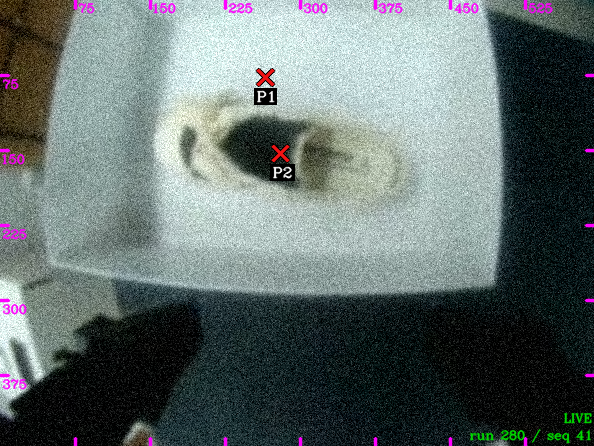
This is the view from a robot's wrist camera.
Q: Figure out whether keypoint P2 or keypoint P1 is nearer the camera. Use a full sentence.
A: Comparing keypoint P1 and keypoint P2, the smaller distance from the camera belongs to keypoint P2.
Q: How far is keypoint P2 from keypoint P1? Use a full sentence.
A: The vector from keypoint P2 to keypoint P1 has a length of 5.0 in.
